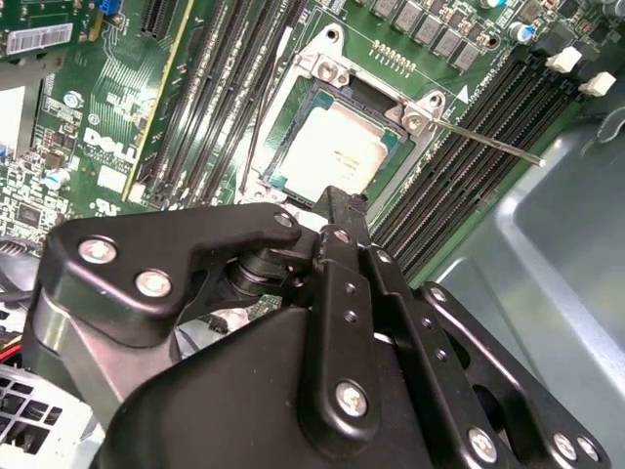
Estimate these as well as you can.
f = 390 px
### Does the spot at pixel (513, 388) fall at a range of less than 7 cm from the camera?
No.

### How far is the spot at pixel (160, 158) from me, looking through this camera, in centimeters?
Approximately 19.1 cm.

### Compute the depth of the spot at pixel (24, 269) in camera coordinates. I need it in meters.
Approximately 0.245 m.

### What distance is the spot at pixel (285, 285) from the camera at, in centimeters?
Approximately 11.3 cm.

